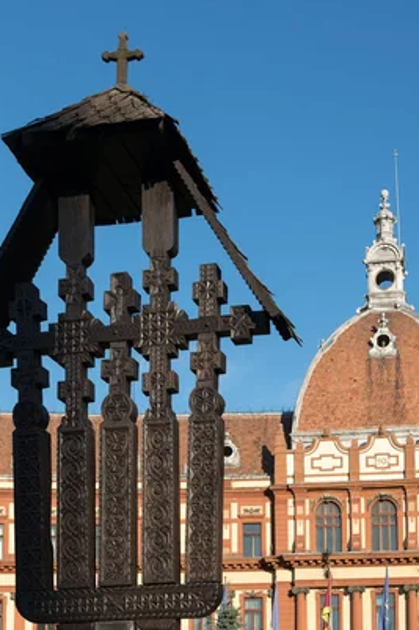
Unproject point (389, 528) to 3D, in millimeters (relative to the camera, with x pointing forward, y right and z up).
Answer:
(49409, 6399, -7565)

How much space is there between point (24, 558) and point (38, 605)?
0.36 metres

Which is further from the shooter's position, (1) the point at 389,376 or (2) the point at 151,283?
(1) the point at 389,376

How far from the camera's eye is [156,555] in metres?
8.55

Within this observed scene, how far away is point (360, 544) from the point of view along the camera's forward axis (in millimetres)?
49209

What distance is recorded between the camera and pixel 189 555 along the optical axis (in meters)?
8.51

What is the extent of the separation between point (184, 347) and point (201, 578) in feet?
4.81

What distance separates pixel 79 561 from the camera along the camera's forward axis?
877cm

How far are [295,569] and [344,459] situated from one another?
429cm

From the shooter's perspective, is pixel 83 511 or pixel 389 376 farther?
pixel 389 376

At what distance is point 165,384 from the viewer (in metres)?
8.82

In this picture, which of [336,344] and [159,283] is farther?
[336,344]

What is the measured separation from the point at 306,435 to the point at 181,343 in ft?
141

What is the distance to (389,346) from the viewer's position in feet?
171

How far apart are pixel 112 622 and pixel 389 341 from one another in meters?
44.3

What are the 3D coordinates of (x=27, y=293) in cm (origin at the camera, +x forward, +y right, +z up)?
(938, -122, 15)

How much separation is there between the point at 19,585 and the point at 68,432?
40.4 inches

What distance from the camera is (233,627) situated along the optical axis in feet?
129

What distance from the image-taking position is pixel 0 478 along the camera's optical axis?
168 ft

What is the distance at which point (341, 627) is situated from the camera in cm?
4890

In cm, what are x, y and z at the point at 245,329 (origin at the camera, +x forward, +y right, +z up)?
(878, 23, -9)
